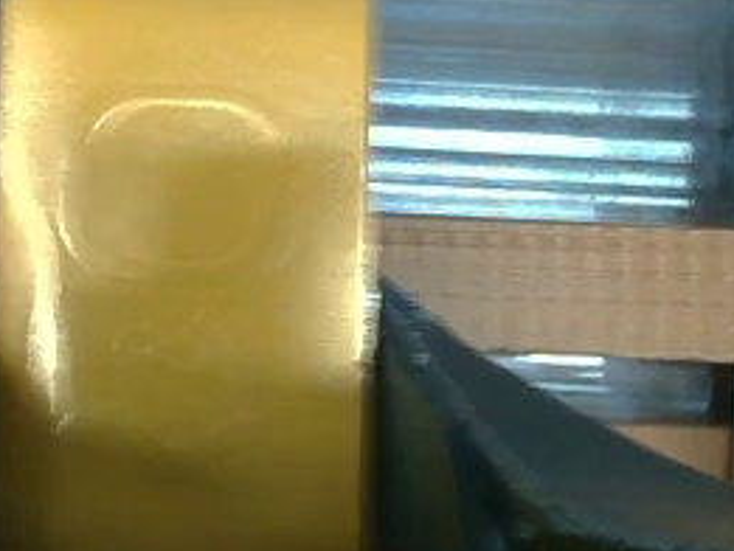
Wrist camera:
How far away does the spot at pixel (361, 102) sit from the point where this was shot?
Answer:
116 mm
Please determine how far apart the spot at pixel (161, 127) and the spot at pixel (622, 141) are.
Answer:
244 mm
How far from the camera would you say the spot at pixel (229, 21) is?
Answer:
114 mm
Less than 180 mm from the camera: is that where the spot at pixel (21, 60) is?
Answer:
Yes
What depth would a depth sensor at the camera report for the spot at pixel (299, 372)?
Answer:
114 mm
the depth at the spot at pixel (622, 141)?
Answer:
336 mm
